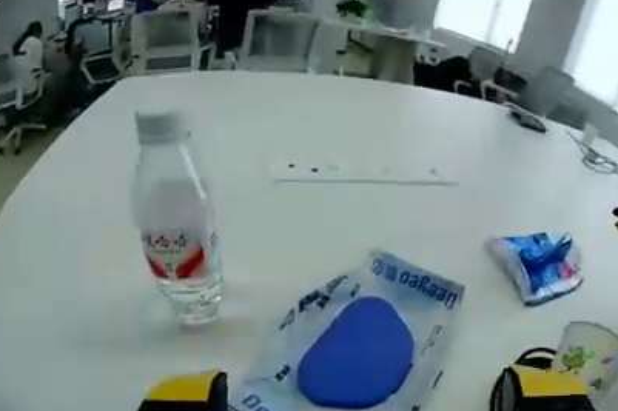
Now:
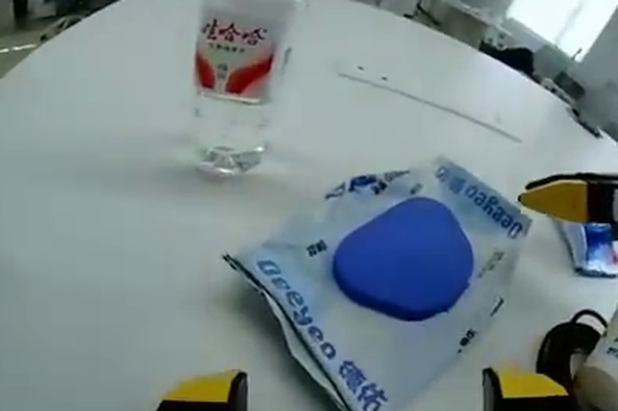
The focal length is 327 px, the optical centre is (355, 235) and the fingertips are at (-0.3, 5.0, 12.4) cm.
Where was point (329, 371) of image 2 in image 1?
out of view
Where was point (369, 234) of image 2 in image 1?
[322, 347]
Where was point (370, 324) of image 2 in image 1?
out of view
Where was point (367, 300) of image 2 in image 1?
[330, 403]
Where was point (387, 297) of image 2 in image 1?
[345, 397]
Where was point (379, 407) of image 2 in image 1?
out of view
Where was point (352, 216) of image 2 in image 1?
[306, 335]
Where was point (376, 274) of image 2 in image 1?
[335, 380]
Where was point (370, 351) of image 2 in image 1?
out of view
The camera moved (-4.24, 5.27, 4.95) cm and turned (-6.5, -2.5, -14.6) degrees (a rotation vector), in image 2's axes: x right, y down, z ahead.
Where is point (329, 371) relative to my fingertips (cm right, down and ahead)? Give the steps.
In image 1: out of view, so can't triangulate
Depth by eye ~ 13.1 cm
Right of the camera ~ -1.1 cm
Down from the camera ~ 5.8 cm
Offset = (right, down, depth) - fingertips = (-1.1, 5.8, 13.1) - (-0.3, 5.0, 12.4) = (-0.8, 0.8, 0.7) cm
Between the fingers? maybe
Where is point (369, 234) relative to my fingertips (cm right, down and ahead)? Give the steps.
In image 1: (322, 347)
Lens distortion: too large to triangulate
Depth by eye ~ 19.8 cm
Right of the camera = (x - centre x) * depth / focal length = (369 - 355) * 19.8 / 327 = 0.8 cm
Down from the camera = (y - centre y) * depth / focal length = (234 - 235) * 19.8 / 327 = -0.1 cm
Offset = (right, down, depth) - fingertips = (0.8, -0.1, 19.8) - (-0.3, 5.0, 12.4) = (1.1, -5.1, 7.4) cm
Between the fingers? no
